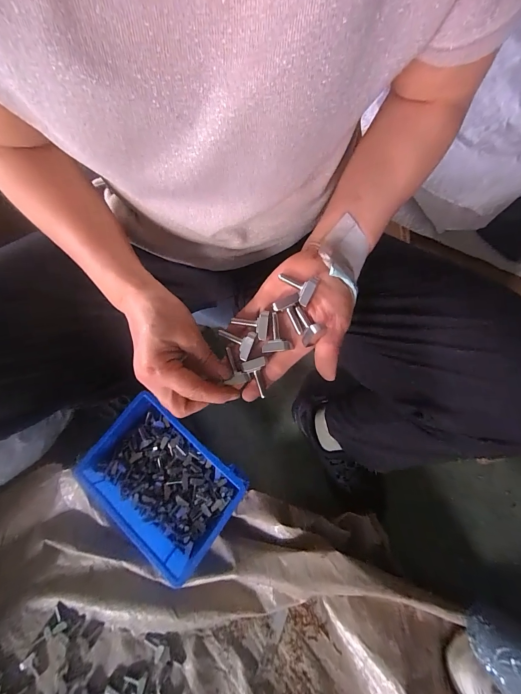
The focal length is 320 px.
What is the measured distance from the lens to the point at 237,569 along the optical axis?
1.697ft

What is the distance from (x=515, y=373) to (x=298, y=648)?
1.873 feet

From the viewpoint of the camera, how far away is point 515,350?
10.11 inches

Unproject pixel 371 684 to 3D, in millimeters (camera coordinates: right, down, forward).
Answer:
(167, 508, 543)

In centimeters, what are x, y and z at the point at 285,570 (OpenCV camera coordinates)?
(3.6, 32.7, 50.8)

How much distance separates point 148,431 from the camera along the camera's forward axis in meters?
0.601

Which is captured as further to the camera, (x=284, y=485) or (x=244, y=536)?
(x=284, y=485)

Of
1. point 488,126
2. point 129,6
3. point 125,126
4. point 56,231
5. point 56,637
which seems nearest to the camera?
point 129,6

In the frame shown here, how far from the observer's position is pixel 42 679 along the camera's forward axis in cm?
53.6

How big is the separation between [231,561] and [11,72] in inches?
24.00

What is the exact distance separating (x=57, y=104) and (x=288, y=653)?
751 mm

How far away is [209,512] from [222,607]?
0.138 m

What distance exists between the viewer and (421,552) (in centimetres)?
55.7

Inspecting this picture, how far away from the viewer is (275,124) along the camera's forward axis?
168 millimetres

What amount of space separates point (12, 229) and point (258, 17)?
32.47 inches

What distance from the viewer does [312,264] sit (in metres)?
0.281

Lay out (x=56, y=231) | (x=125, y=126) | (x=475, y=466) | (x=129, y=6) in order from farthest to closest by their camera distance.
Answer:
(x=475, y=466), (x=56, y=231), (x=125, y=126), (x=129, y=6)

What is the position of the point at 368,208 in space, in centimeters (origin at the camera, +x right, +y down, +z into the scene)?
(9.8, -12.9, 28.1)

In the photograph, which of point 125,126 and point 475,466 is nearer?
point 125,126

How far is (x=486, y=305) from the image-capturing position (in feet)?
0.929

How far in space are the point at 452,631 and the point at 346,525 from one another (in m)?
0.232

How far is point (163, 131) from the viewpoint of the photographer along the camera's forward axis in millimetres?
178
